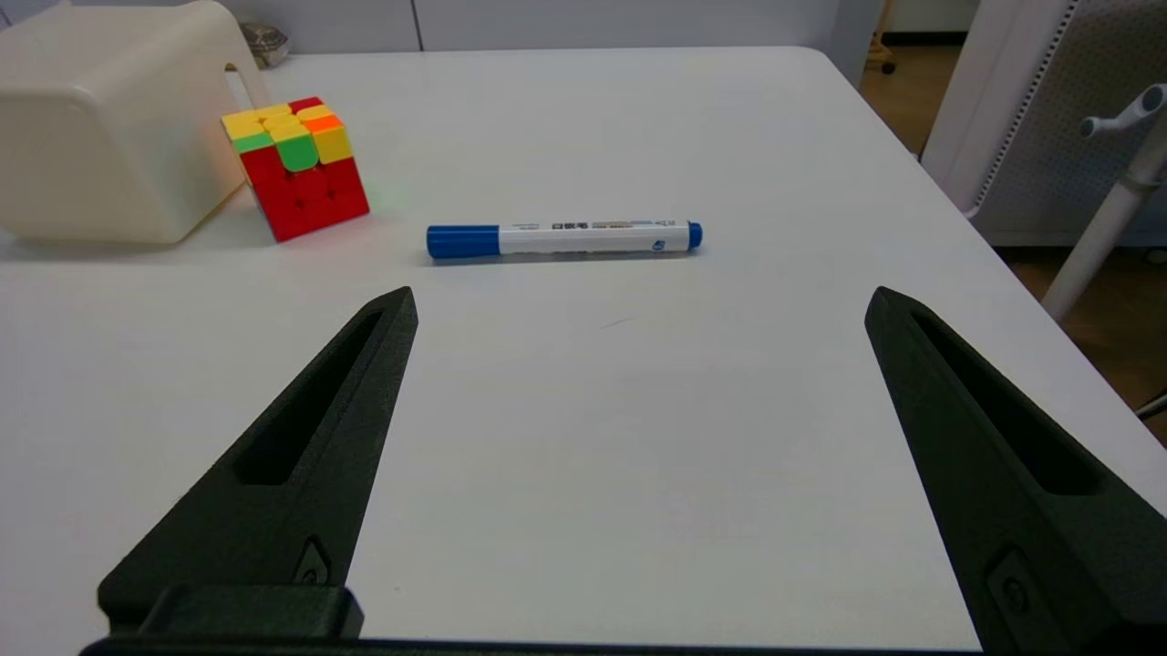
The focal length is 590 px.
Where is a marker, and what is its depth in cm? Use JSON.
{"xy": [562, 238], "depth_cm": 36.0}
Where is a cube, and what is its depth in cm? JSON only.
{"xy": [296, 167], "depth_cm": 36.0}
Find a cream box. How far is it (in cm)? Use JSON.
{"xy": [113, 137], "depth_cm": 31.9}
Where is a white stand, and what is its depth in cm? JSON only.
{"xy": [1103, 233], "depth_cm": 101.1}
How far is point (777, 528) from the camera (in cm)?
24.8
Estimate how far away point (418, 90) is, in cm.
54.0
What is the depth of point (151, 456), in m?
0.281
